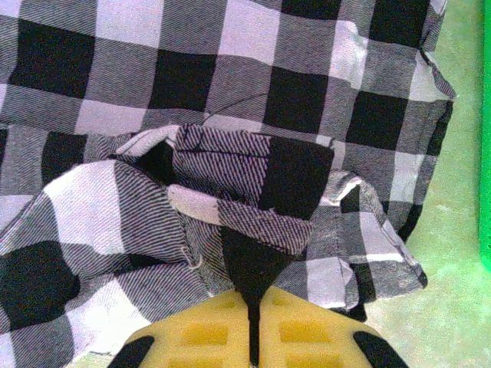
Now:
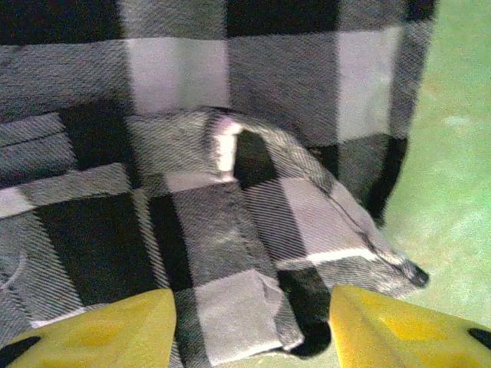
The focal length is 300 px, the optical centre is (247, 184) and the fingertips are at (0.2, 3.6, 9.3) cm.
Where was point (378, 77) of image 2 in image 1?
[411, 174]
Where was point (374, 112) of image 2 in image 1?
[407, 190]
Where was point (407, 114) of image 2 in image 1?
[423, 193]
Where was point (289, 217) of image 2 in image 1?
[359, 233]
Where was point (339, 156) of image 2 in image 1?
[388, 207]
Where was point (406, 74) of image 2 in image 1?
[425, 176]
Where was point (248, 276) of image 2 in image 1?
[334, 260]
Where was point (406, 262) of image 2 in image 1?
[418, 265]
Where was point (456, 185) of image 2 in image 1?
[441, 244]
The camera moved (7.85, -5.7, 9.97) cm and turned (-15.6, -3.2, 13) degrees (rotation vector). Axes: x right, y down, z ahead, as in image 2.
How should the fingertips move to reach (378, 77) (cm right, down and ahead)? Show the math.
In image 1: (411, 174)
Lens distortion: too large to triangulate
Estimated depth ≈ 10.4 cm
Right of the camera = (x - centre x) · depth / focal length = (378 - 247) · 10.4 / 300 = 4.5 cm
Down from the camera = (y - centre y) · depth / focal length = (77 - 184) · 10.4 / 300 = -3.7 cm
Offset = (right, down, depth) - fingertips = (4.5, -3.7, 10.4) - (0.2, 3.6, 9.3) = (4.3, -7.3, 1.1) cm
If I closed now, would that point be between the fingertips? no
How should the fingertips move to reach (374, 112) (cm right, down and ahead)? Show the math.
In image 1: (407, 190)
Lens distortion: small
Without the rotation = (407, 190) rotated by (15.6, 3.2, -13) degrees = (425, 64)
Disparity in x = 425 - 374 = 51 px
Pixels from centre = 425 - 247 = 178 px
Depth = (focal length · move right - pixels from centre · move ahead) / disparity = (300 · 7.85 - 178 · 9.97) / 51 = (2355 - 1774.66) / 51 = 580.34 / 51 = 11.4 cm
Right of the camera = (x - centre x) · depth / focal length = (374 - 247) · 11.4 / 300 = 4.8 cm
Down from the camera = (y - centre y) · depth / focal length = (112 - 184) · 11.4 / 300 = -2.7 cm
Offset = (right, down, depth) - fingertips = (4.8, -2.7, 11.4) - (0.2, 3.6, 9.3) = (4.6, -6.3, 2.1) cm
If I closed now, would that point be between the fingertips? no
